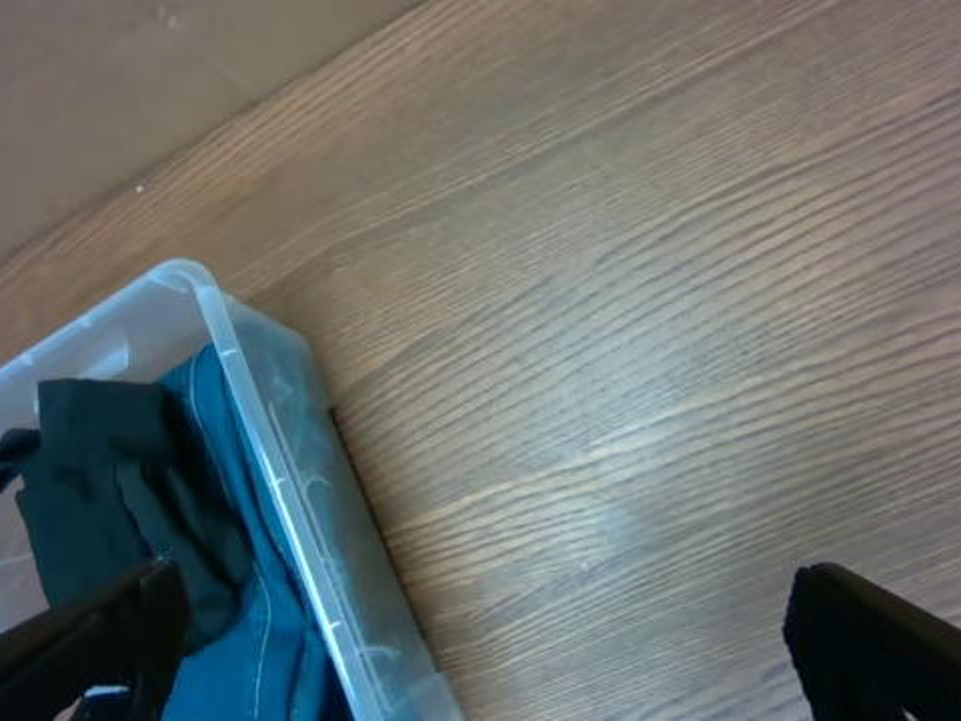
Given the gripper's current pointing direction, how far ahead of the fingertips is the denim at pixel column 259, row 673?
21.5 centimeters.

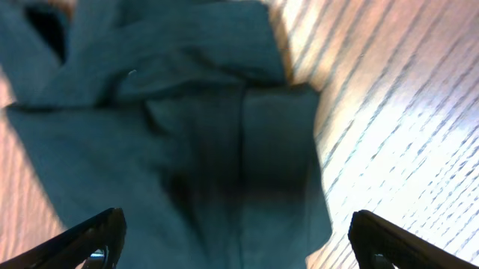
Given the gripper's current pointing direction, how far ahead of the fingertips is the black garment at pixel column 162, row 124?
6.0 centimeters.

